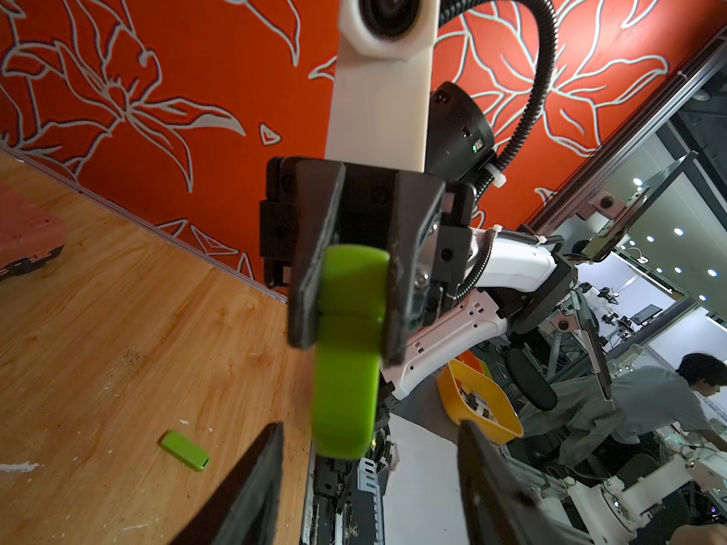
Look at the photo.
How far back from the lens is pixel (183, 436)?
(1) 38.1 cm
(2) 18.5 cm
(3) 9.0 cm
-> 1
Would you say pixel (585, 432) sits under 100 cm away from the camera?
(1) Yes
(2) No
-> 2
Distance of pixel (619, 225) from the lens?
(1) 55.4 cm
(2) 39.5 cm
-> 1
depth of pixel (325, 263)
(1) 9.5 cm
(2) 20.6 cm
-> 1
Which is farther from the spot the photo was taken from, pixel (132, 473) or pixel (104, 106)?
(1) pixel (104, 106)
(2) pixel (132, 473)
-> 1
